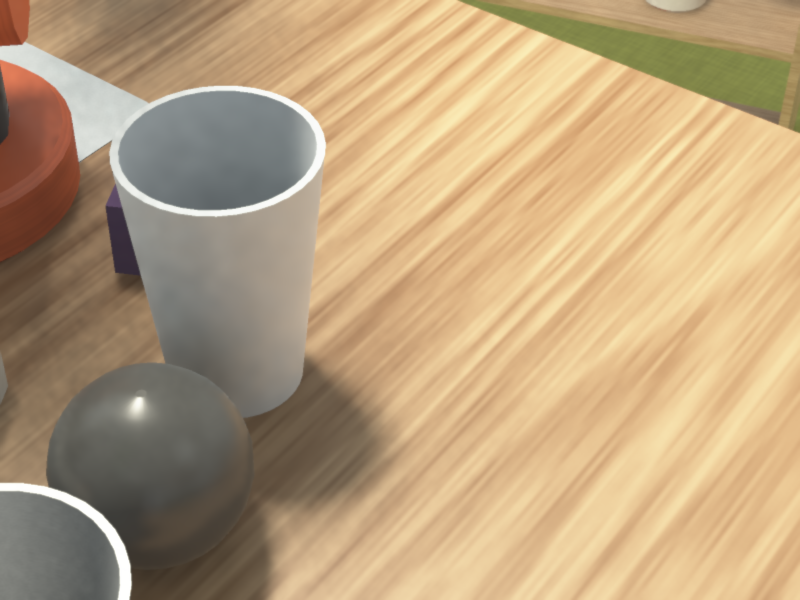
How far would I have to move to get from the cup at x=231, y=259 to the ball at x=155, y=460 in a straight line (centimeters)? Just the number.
7.8
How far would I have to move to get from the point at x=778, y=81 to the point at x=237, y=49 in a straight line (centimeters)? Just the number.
143.4
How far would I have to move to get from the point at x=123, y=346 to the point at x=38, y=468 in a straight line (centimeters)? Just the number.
7.1
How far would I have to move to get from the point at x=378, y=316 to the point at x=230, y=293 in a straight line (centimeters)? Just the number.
11.2
